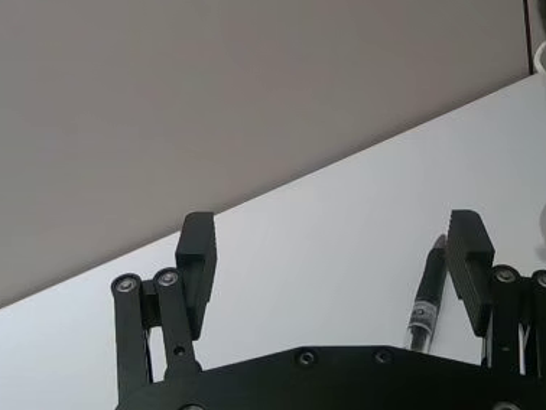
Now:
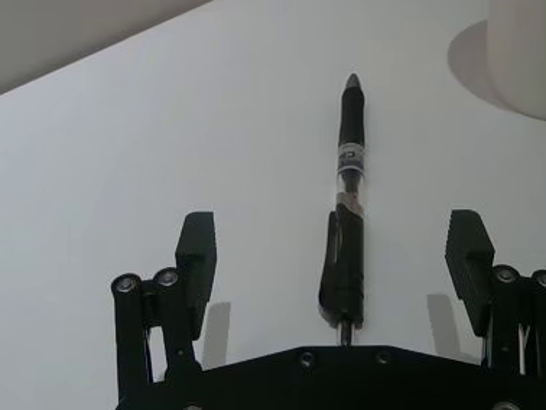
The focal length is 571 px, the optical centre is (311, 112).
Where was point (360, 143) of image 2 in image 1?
[433, 303]
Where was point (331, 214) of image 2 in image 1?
hidden
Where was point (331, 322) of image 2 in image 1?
out of view
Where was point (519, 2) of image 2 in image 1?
out of view
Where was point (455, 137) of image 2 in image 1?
hidden
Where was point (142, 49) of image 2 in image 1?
[277, 202]
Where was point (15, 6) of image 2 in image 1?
[183, 167]
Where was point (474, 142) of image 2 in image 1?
out of view
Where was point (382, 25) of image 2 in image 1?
[485, 186]
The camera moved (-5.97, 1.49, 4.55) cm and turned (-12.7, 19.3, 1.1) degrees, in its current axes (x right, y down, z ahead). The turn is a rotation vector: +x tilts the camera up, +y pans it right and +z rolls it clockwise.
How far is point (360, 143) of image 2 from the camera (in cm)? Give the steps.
Match in image 1: (433, 303)
Lens distortion: small
Corrected for the turn = (433, 303) rotated by (12.7, -19.3, -1.1) degrees = (239, 167)
Disparity in x = 239 - 360 = -121 px
Pixels from centre = 239 - 311 = -72 px
Depth = (focal length * move right - pixels from centre * move ahead) / disparity = (571 * (-5.97) - (-72) * 4.55) / (-121) = (-3408.87 - (-327.6)) / (-121) = -3081.27 / (-121) = 25.5 cm
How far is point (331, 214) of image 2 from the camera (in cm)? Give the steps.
Match in image 1: hidden, so can't triangulate
Estimated depth ≈ 23.5 cm
